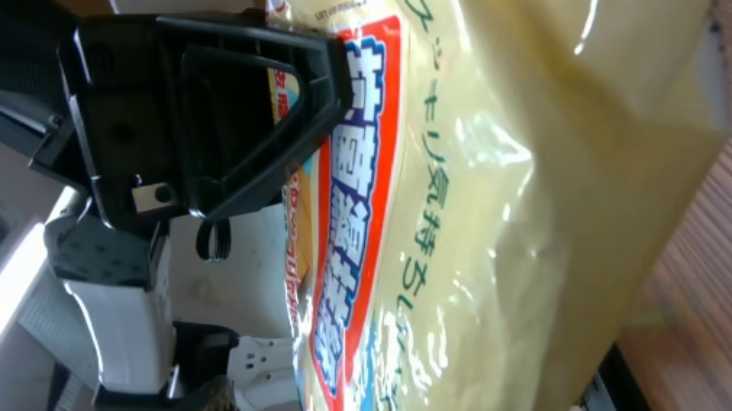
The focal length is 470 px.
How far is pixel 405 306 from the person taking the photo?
80 mm

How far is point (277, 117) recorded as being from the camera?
0.138 m

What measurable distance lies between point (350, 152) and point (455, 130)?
0.130ft

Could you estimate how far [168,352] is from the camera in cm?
42.9

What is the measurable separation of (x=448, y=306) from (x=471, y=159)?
21mm

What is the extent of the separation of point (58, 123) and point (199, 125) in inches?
4.43

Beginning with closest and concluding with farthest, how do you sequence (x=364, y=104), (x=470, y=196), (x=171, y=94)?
(x=470, y=196)
(x=364, y=104)
(x=171, y=94)

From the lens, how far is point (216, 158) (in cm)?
14.6

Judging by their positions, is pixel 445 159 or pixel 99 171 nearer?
pixel 445 159

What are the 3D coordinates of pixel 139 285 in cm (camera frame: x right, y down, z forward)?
(-14.8, 5.3, 30.6)

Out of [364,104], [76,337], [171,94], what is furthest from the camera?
[76,337]

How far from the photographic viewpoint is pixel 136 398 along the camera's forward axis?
16.15 inches

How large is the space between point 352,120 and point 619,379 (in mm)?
402

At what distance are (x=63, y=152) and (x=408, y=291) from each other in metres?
0.214

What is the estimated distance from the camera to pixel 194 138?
0.473ft

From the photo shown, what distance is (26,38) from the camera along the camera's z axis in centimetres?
19.6

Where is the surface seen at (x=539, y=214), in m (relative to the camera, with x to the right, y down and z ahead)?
(0.021, 0.001, 0.056)

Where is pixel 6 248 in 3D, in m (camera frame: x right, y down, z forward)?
(-1.633, 0.195, 2.111)

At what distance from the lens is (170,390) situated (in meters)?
0.434

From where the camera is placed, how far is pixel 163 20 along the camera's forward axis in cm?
13.3

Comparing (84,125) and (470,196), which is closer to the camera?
(470,196)

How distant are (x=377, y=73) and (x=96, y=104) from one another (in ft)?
0.337

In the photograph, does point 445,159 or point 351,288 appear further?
point 351,288
